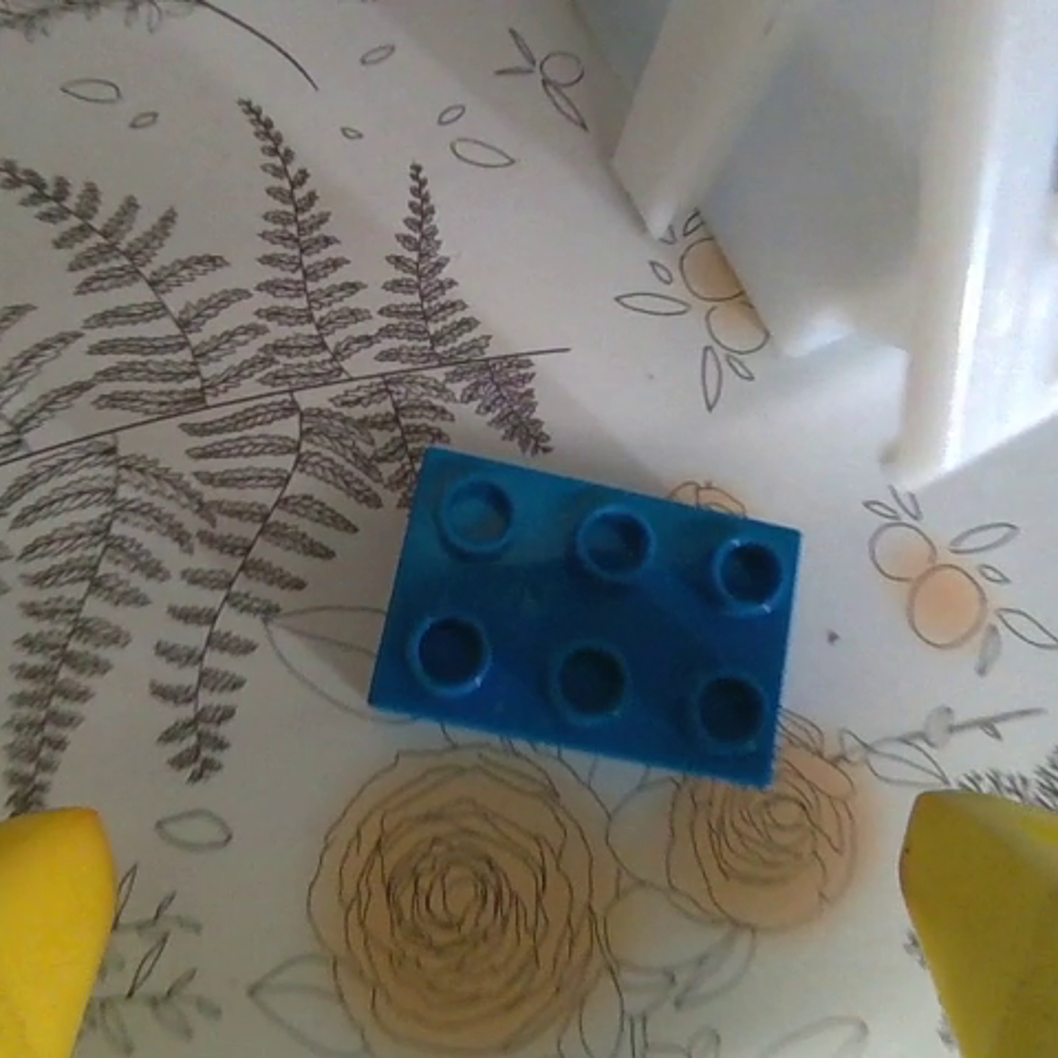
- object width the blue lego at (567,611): 0.030 metres.
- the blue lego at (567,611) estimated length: 0.046 metres.
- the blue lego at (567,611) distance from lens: 0.099 metres.
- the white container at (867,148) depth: 0.092 metres.
